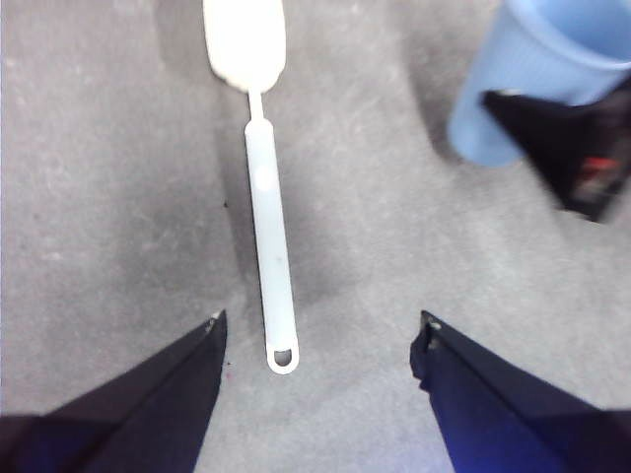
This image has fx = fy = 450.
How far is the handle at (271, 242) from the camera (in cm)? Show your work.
Physical size: about 17.0 cm
Edge pixels: (259, 116), (284, 373)
Apparent size = sqrt((284 - 259)^2 + (373 - 116)^2) = 258 px
Depth = focal length * physical size / apparent size = 450 * 17.0 / 258 = 29.7 cm
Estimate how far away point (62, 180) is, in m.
0.278
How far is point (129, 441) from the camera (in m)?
0.069
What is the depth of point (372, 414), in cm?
28.0
